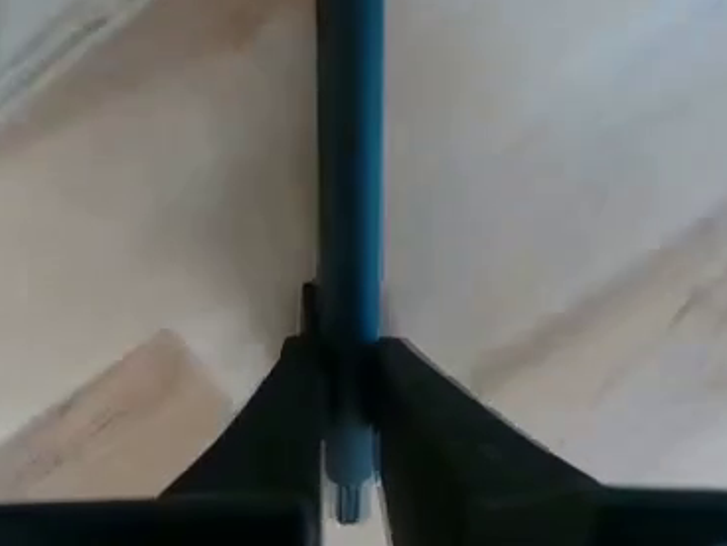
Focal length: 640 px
please estimate depth for point (449, 264)
Tell me briefly.
Answer:
Roughly 0.112 metres from the viewpoint.
distance from camera to point (78, 455)? Tell me briefly.
Answer:
Roughly 0.115 metres from the viewpoint.
Judging from the image, how far is the slim dark pen at (344, 119) from point (60, 457)? Tell me briefly.
Answer:
About 0.081 metres apart.
Not the pixel distance, the real one: how far is point (275, 111) from point (407, 533)? Answer in a sentence.
Answer:
The distance is about 0.065 metres.
Judging by depth only, is point (257, 440) nearer to the viewer than point (275, 111)? True or false?
Answer:
True
what is distance of the slim dark pen at (344, 119) to the camera
Answer in a sentence.
Answer:
That's 0.099 metres.
Work out how far point (407, 533) is from the camera's viewpoint. Tell me briefly.
Answer:
About 0.080 metres.
How far into the scene is point (60, 457), counting from the camera? Answer in a sentence.
Answer:
I'd estimate 0.115 metres.
